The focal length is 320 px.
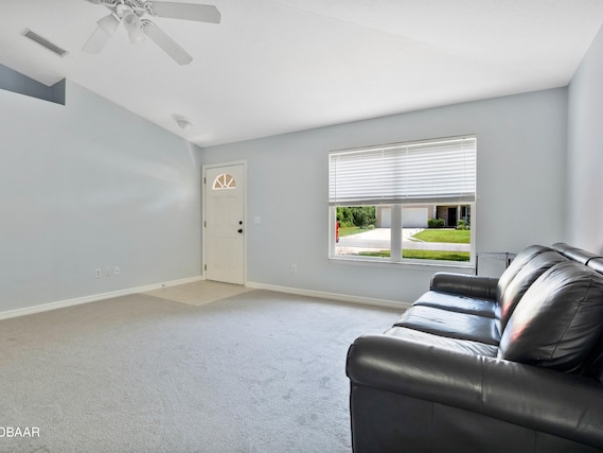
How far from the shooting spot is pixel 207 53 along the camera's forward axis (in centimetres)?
301

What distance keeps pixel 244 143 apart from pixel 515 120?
3.57 m

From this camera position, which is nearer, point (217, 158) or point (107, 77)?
point (107, 77)

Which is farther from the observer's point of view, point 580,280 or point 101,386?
point 101,386

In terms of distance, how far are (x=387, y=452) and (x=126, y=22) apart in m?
3.09

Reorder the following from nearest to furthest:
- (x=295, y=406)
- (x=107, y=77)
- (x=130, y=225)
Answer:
(x=295, y=406) → (x=107, y=77) → (x=130, y=225)

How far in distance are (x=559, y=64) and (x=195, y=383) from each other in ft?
12.2

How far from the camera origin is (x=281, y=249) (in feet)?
15.5

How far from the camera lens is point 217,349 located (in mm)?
2567

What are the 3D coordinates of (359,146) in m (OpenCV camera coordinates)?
(0.74, -1.01, 4.05)

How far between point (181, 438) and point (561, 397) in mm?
1554

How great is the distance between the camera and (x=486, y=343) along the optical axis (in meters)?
1.61

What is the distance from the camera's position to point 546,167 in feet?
10.3

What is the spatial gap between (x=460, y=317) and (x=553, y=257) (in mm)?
605

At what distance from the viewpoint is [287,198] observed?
4637mm

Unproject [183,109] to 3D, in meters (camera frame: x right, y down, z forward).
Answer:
(-1.60, -1.58, 4.24)

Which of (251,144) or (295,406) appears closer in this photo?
(295,406)

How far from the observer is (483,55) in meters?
2.60

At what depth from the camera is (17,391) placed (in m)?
1.89

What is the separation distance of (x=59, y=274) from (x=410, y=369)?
4217 mm

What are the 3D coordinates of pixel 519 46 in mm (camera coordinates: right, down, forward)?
(1647, -1362, 2431)

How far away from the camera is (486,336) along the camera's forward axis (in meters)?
1.68

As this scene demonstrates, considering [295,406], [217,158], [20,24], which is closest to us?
[295,406]
